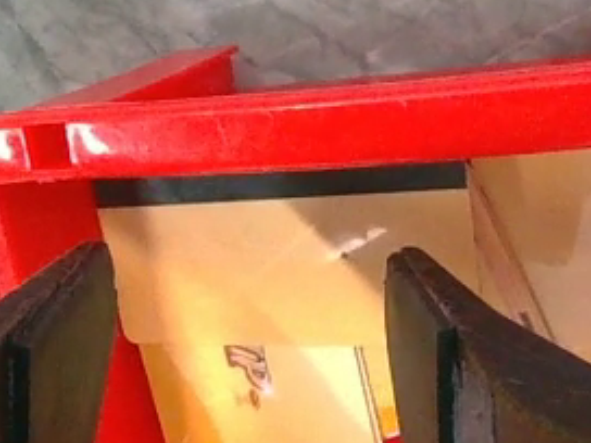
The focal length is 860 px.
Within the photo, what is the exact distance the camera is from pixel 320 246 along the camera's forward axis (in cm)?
17.9

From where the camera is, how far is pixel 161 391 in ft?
0.68

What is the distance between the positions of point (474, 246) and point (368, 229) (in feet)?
0.07

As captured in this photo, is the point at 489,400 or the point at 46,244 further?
the point at 46,244

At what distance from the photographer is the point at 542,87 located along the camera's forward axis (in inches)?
4.09

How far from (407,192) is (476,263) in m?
0.02

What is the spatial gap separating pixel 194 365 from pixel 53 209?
0.175ft

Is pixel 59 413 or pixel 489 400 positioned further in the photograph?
pixel 59 413

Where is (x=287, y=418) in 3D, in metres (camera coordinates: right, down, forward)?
(-0.002, 0.045, 0.200)

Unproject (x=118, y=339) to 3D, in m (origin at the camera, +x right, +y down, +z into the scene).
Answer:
(-0.041, 0.027, 0.197)

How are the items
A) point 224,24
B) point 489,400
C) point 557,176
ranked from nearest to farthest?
point 489,400, point 557,176, point 224,24

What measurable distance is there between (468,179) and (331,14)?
4.9cm

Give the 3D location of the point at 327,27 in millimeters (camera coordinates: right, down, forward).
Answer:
(7, -43, 186)

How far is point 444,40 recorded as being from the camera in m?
0.18

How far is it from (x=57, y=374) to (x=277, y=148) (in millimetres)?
41

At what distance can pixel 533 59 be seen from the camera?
17.8cm

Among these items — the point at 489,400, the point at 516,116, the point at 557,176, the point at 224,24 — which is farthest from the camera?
the point at 224,24

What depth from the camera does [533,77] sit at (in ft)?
0.34

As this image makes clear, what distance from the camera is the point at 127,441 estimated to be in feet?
0.65

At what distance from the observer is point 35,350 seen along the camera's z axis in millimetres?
103

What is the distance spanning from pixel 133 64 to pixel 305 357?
0.258 ft

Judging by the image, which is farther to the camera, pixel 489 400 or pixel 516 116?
pixel 516 116

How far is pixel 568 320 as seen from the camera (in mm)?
175
